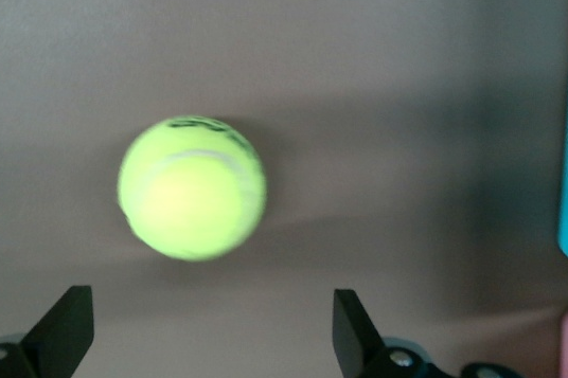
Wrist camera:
side-to-side offset of the ball seen at (x=192, y=181) from fingertips
Reply in plain English.
Maybe 1.0 cm left.
How far must the jaws travel forward to reach the level of the ball seen at (x=192, y=181)? Reply in plain English.
Approx. 1.5 cm.
Gripper-frame vertical error to the ball seen at (x=192, y=181)? Reply in plain English.
I'd say 4.5 cm up.
